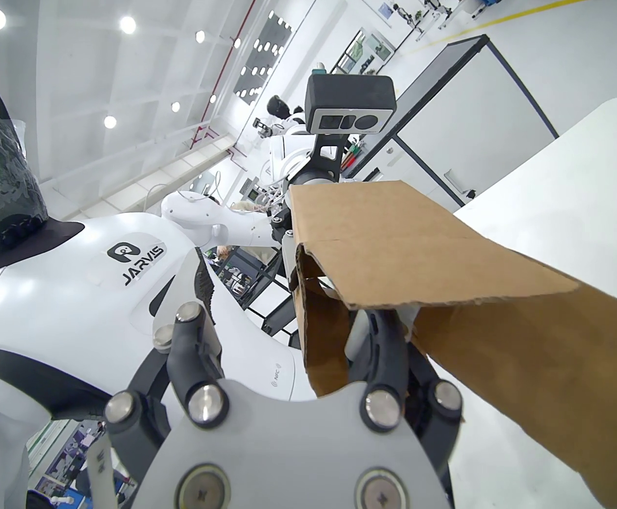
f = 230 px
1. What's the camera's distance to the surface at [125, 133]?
Around 4.36m
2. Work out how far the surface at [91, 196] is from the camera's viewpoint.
Around 4.31m
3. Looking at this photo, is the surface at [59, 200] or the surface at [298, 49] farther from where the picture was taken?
The surface at [298, 49]
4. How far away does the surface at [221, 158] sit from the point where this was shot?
Around 6.30m
